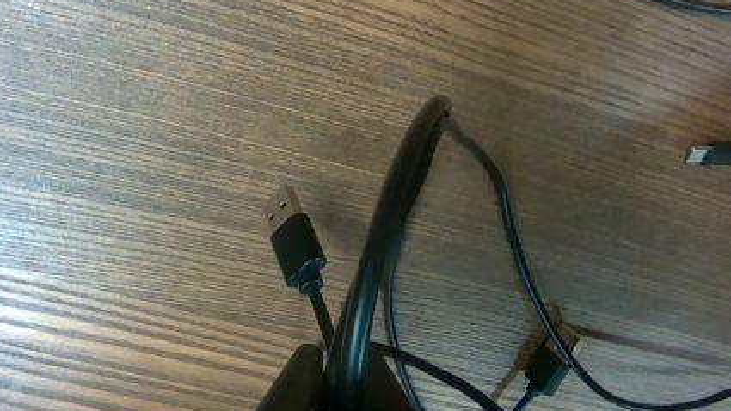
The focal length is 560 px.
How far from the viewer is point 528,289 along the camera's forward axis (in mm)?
233

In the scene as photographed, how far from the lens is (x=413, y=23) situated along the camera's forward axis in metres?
0.188

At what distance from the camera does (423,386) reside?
0.246 metres

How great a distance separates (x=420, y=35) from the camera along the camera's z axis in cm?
19.0

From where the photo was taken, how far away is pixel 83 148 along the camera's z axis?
18.7 centimetres

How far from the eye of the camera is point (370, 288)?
8.6cm

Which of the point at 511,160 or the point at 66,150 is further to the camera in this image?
the point at 511,160

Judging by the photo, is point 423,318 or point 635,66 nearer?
point 635,66

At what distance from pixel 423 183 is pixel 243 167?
0.067m

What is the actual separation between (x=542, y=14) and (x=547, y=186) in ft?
0.213

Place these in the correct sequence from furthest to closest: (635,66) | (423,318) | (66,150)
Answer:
(423,318) → (635,66) → (66,150)

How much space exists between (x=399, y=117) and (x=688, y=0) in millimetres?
111

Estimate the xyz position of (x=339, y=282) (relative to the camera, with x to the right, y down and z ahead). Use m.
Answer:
(-0.010, 0.030, 0.221)

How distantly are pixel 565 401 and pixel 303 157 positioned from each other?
0.547 feet

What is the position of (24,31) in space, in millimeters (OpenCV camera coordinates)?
(-109, -55, 170)

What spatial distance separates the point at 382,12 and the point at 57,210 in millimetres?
133

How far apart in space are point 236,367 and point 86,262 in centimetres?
7.2

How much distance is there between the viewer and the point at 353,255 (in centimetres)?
21.7

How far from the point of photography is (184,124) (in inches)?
7.44

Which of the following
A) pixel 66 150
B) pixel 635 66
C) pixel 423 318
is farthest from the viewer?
pixel 423 318

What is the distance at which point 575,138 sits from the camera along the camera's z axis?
21.3 cm

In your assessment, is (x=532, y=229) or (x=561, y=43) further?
(x=532, y=229)

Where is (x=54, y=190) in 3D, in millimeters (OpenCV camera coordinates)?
(-109, -5, 190)
